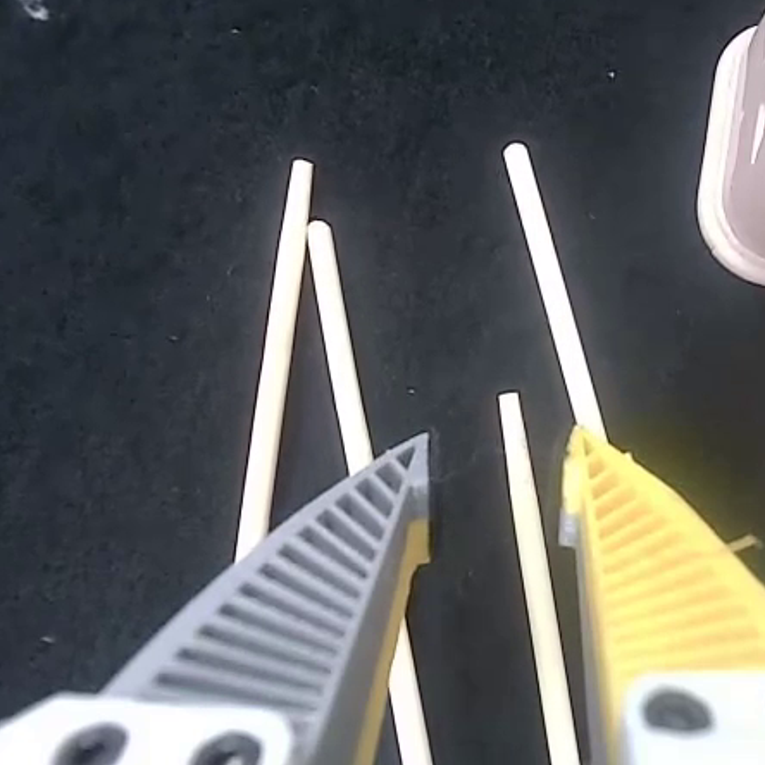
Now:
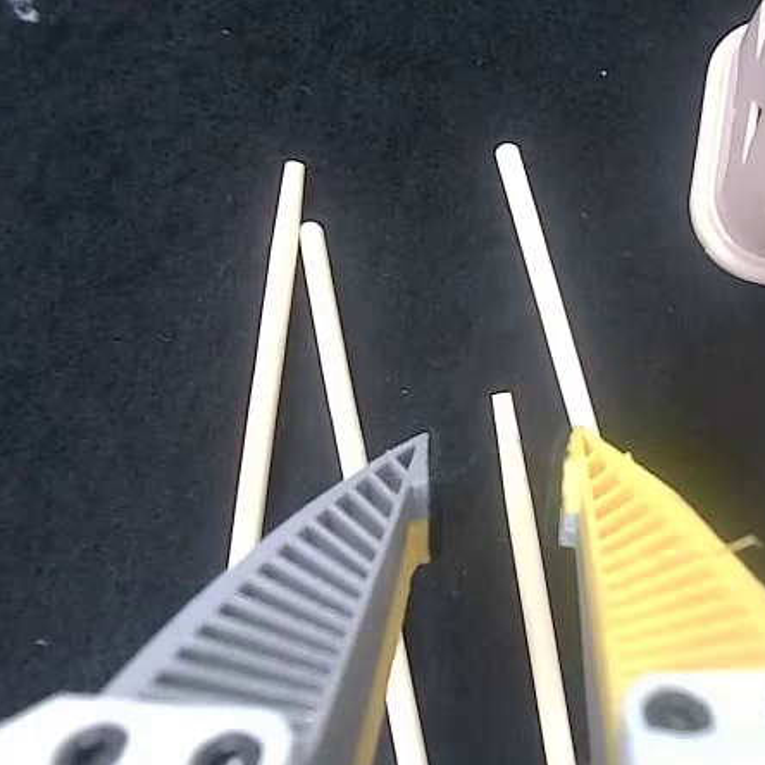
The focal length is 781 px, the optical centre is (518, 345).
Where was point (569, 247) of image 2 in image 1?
[576, 248]
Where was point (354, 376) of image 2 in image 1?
[361, 375]
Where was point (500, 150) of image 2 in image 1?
[509, 151]
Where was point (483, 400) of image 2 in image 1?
[490, 400]
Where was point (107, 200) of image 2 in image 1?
[116, 198]
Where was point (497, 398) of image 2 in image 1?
[503, 399]
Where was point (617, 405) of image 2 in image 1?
[624, 406]
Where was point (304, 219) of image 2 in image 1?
[311, 218]
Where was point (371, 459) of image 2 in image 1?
[374, 458]
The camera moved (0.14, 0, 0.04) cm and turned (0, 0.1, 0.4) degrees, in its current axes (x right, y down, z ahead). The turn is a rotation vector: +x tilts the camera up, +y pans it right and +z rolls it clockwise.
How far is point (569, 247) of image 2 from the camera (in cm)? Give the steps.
Match in image 1: (576, 248)
Lens distortion: small
With the camera's turn undone = (576, 248) rotated by (0, -0.1, -0.4) degrees = (574, 248)
Disparity in x = 574 - 569 = 5 px, too small to triangulate
Estimated depth ≈ 18.6 cm
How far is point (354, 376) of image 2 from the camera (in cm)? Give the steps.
Match in image 1: (361, 375)
Lens distortion: small
With the camera's turn undone = (361, 375) rotated by (0, -0.1, -0.4) degrees = (360, 376)
Disparity in x = 360 - 354 = 6 px, too small to triangulate
Estimated depth ≈ 17.5 cm
